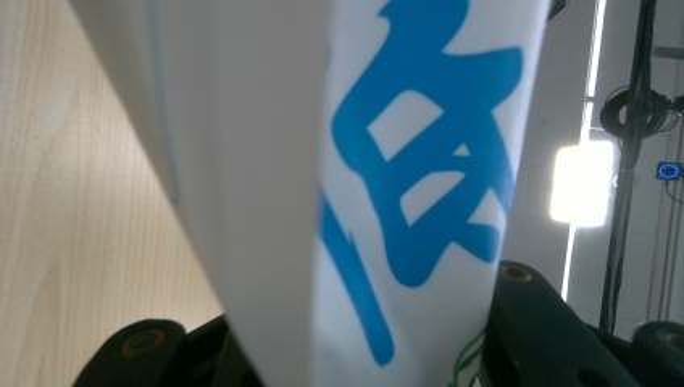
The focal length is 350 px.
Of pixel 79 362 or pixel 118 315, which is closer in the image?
pixel 79 362

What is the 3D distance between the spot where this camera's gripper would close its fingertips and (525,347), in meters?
0.062

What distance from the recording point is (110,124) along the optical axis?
0.198 meters

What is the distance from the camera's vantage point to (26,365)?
15.7 cm

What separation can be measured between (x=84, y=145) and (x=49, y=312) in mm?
83

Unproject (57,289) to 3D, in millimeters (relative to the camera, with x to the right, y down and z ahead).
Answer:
(-139, 47, 170)

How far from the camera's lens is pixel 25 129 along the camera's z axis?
0.146 metres

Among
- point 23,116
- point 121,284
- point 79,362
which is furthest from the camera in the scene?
point 121,284

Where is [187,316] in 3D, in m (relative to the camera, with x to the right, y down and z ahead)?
(-0.144, 0.116, 0.327)

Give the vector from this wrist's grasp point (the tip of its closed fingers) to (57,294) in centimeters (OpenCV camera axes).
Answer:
(-14.8, 4.3, 5.8)

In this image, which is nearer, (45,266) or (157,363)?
(157,363)

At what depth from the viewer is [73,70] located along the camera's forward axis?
168 millimetres

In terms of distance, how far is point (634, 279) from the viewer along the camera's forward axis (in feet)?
4.740

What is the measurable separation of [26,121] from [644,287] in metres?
1.980

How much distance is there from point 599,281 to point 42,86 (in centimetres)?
176.5

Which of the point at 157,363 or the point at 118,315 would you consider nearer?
the point at 157,363

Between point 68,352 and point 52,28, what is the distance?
0.524 ft

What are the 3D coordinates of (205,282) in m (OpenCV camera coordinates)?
(-0.142, 0.094, 0.366)

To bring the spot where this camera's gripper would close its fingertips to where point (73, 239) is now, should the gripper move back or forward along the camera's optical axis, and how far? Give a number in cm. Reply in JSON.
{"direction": "forward", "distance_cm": 6.5}

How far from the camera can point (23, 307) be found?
15.3cm

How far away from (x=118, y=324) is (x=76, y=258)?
0.215 feet

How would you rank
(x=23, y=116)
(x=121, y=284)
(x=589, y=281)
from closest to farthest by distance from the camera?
1. (x=23, y=116)
2. (x=121, y=284)
3. (x=589, y=281)

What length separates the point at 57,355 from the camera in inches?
6.84

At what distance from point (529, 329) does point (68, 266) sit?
206mm

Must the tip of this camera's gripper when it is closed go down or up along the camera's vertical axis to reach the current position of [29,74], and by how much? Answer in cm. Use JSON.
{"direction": "up", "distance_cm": 5.6}

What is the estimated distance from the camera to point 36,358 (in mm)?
162

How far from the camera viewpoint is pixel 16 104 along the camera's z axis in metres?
0.142
